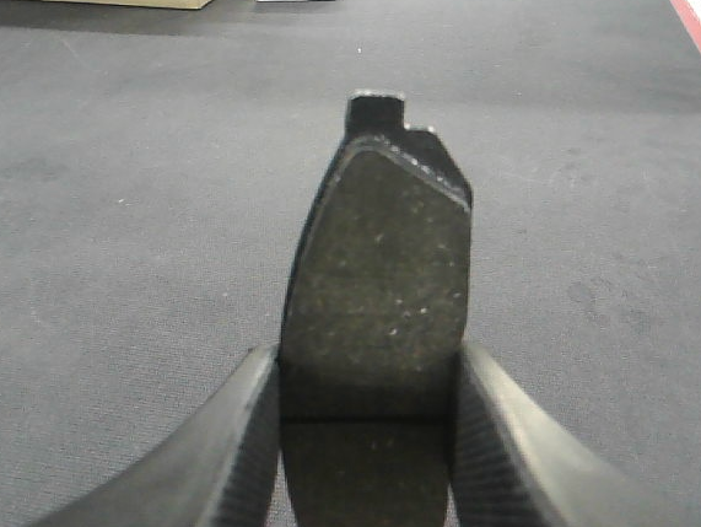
Depth of pixel (409, 519) from the viewer, in centimetres? Return JSON.
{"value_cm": 12.9}
Looking at this photo, is pixel (500, 436) or pixel (197, 66) farther from where the picture was taken? Return JSON.
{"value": "pixel (197, 66)"}
distance camera pixel (639, 268)
(Unit: centimetres) Return JSON.
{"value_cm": 47.7}
